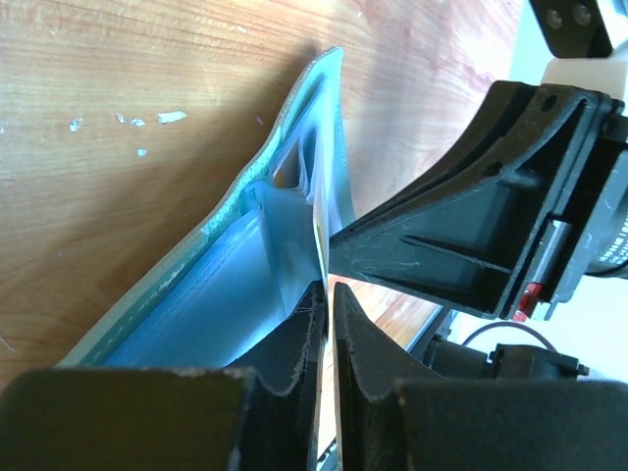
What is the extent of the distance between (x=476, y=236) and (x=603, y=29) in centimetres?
9.7

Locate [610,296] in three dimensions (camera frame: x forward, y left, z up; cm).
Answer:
(59.8, -43.6, -9.0)

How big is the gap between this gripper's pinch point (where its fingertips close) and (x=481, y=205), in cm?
7.6

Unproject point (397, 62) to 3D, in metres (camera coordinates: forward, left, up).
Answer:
(0.237, -0.047, 0.098)

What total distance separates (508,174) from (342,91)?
0.081 m

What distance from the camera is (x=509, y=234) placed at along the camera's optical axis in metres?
0.176

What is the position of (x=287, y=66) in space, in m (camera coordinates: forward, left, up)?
(0.154, 0.009, 0.061)

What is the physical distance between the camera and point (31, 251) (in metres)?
0.093

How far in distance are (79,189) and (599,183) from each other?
0.176m

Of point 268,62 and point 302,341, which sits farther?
point 268,62

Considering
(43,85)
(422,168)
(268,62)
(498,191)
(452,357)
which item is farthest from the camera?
(452,357)

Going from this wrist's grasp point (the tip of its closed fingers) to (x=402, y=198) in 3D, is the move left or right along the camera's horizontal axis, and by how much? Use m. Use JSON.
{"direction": "right", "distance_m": 0.035}

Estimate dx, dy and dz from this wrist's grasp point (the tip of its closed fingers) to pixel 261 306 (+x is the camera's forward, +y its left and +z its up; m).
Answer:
(-0.001, 0.023, -0.006)

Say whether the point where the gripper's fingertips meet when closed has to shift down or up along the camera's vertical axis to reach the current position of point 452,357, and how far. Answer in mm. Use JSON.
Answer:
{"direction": "down", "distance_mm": 108}

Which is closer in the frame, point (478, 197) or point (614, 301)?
point (478, 197)

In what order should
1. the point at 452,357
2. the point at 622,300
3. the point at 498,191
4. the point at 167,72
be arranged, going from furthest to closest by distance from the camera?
the point at 622,300 → the point at 452,357 → the point at 498,191 → the point at 167,72

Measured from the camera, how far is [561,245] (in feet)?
0.565

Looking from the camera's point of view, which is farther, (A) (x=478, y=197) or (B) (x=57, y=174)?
(A) (x=478, y=197)

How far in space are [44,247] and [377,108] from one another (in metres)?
0.178

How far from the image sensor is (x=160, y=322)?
0.384 feet

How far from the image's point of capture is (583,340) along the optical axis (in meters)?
0.631

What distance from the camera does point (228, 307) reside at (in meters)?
0.135

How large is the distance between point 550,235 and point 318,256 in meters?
0.098

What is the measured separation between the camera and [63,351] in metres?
0.104

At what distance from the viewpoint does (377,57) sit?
0.704ft

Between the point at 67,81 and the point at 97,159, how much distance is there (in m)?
0.018

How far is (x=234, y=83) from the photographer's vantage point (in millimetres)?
133
